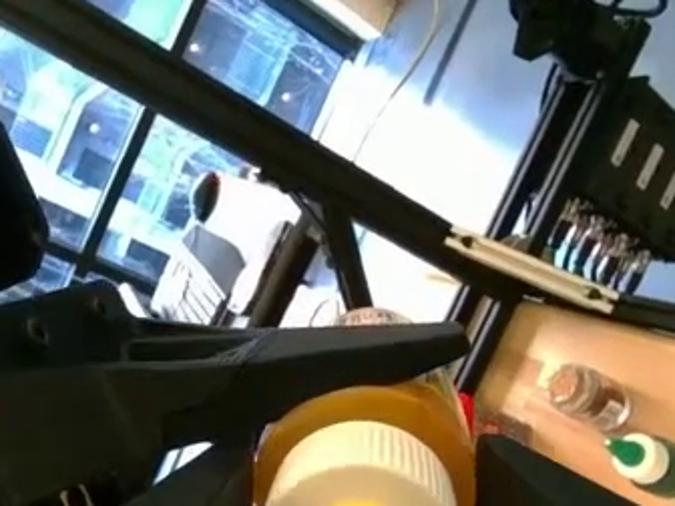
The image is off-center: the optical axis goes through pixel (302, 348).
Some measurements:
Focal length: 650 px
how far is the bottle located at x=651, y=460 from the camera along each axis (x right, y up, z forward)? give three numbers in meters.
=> (0.203, -0.066, 0.376)
